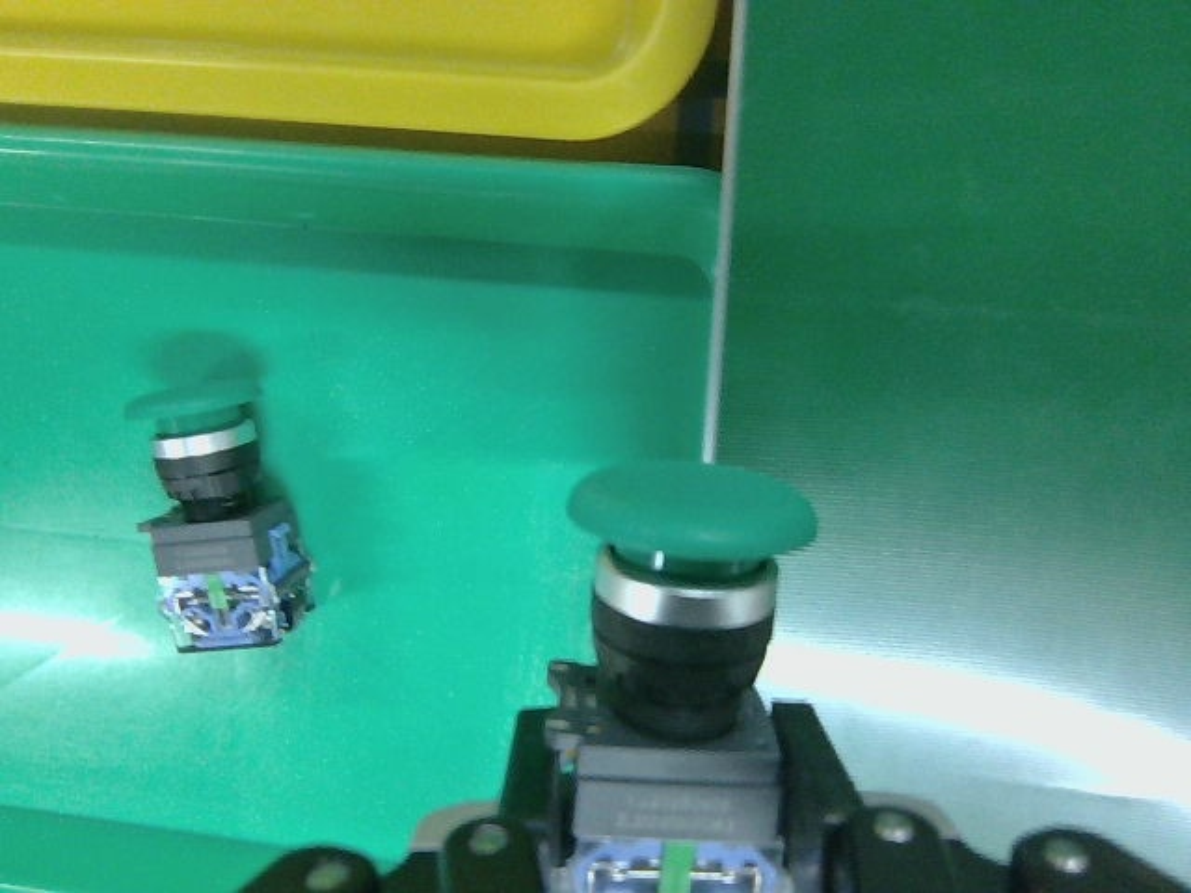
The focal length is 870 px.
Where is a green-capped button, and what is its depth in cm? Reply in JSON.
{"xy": [680, 510], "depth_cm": 14.0}
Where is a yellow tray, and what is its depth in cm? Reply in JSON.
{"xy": [561, 69], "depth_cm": 24.4}
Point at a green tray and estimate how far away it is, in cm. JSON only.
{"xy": [469, 333], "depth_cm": 26.5}
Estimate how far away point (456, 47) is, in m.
0.25
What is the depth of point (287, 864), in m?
0.10
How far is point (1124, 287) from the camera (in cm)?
18.1
